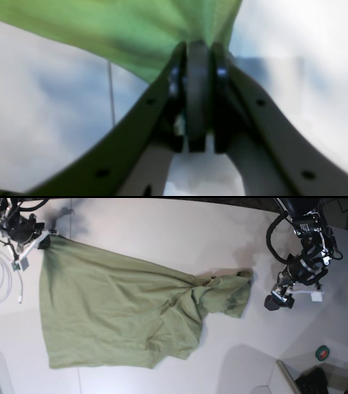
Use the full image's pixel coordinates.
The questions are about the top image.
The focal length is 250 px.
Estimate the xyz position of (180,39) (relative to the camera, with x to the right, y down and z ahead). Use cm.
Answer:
(0.3, -2.9, 12.1)

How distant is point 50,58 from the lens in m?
0.159

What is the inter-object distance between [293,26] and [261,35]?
1.5 centimetres

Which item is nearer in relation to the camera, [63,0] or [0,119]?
[63,0]

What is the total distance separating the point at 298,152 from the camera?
61 mm

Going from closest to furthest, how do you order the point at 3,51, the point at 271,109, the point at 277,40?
the point at 271,109 < the point at 277,40 < the point at 3,51

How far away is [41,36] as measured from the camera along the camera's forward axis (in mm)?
148

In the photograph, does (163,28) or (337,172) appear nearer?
(337,172)

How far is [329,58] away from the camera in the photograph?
0.114m

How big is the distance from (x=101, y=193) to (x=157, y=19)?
0.290 ft

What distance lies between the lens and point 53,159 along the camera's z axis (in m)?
0.187

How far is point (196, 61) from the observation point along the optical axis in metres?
0.094

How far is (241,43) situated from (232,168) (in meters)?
0.075

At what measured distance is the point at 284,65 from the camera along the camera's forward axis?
0.397 feet

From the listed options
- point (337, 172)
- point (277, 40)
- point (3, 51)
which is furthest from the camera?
point (3, 51)

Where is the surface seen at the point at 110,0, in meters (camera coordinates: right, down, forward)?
(-0.031, -0.048, 0.126)

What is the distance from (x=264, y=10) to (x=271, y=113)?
0.063 meters

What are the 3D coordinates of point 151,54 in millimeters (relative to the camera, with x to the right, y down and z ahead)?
(-11, -22, 128)

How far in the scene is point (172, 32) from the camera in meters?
0.121

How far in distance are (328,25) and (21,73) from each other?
0.582 feet

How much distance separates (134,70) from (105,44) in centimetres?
2.0

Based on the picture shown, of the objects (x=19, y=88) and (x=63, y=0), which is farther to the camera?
(x=19, y=88)

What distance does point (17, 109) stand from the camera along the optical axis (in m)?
0.180
